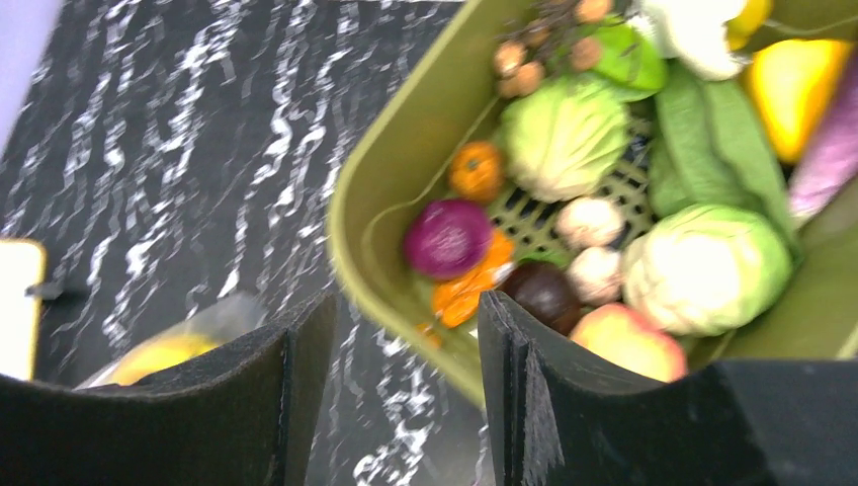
(1) Determine if the end effector, advanced 10cm along its pointing direction, would still be short of the green cabbage @ x=564, y=129. Write 1 for yes and 0 for no.
Solution: 1
(2) What is the forward (approach-axis) distance from the jaw tips to the purple eggplant @ x=827, y=169?
Solution: 13.9cm
(3) Is the purple eggplant @ x=827, y=169 located on the left relative to the gripper in this image? Write 1 for yes and 0 for no.
Solution: 0
(4) left or right to line up w/ the green cabbage @ x=564, y=129?
Solution: right
